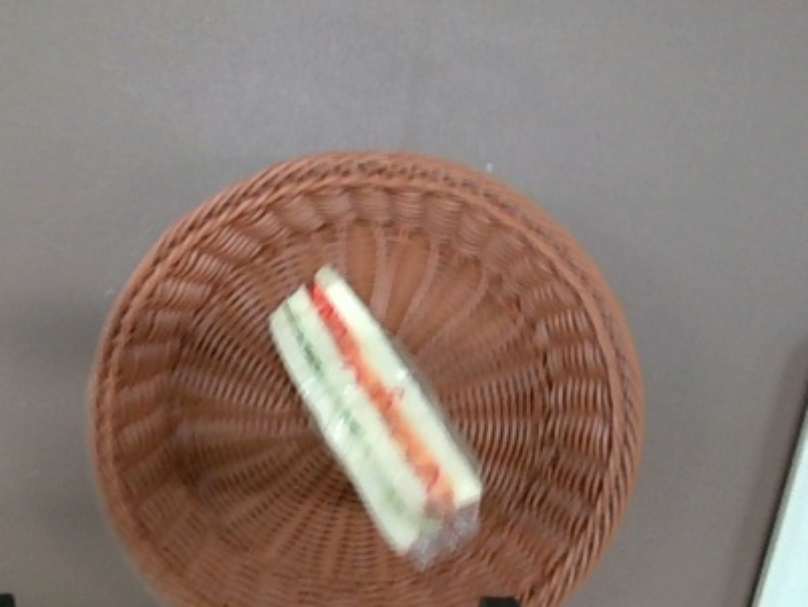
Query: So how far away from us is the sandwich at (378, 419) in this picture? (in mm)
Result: Roughly 365 mm.
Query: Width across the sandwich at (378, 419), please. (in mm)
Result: Roughly 51 mm.
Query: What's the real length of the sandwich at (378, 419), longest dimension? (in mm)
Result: Roughly 153 mm.
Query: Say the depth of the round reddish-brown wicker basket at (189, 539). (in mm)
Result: Roughly 451 mm.
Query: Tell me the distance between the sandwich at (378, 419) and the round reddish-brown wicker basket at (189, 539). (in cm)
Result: Roughly 15.3 cm.
